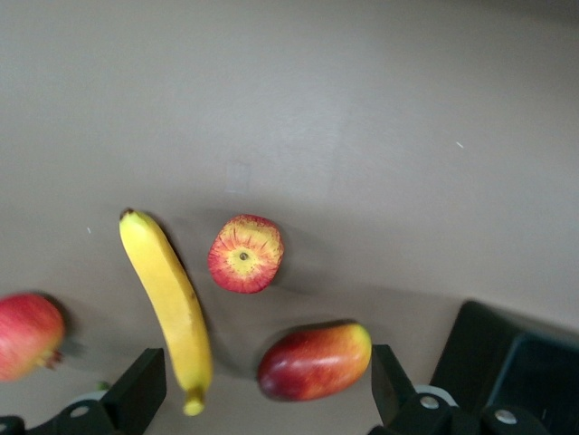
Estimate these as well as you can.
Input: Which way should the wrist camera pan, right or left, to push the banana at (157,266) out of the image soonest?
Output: right
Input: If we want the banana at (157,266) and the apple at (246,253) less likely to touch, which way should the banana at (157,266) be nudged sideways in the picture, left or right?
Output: left
